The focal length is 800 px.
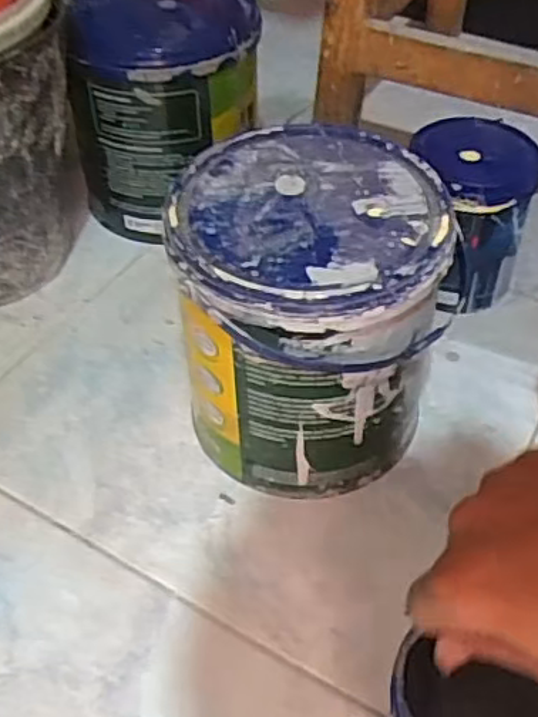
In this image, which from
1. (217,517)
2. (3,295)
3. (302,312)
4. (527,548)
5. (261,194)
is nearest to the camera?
(527,548)

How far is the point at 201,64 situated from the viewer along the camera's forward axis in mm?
649

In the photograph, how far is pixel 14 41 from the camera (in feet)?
1.866

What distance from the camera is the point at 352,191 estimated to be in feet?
1.647

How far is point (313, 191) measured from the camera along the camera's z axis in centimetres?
50.6

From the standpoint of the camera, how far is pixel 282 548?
1.823 ft

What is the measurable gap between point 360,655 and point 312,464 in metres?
0.124

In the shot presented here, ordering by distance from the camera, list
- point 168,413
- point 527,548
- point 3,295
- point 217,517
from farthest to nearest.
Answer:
point 3,295 → point 168,413 → point 217,517 → point 527,548

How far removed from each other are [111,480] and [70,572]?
0.242ft

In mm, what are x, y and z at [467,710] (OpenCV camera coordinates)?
(104, 184, 426)

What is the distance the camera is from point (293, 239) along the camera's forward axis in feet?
1.552

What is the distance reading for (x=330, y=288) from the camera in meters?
0.442

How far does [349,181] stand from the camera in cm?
50.8

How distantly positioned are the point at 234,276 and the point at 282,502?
0.658 feet

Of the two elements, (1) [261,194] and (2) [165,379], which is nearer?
(1) [261,194]

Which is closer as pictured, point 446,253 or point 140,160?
point 446,253

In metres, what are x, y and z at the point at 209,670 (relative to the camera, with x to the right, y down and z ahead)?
(-0.036, 0.190, 0.504)

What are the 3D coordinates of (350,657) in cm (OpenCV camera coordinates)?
(5.1, 18.4, 50.4)

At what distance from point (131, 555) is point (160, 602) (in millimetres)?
42

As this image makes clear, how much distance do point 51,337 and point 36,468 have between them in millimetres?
137

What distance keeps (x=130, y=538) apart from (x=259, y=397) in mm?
145

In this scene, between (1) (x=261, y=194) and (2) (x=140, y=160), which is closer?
(1) (x=261, y=194)

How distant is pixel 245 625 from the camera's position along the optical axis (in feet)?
1.713
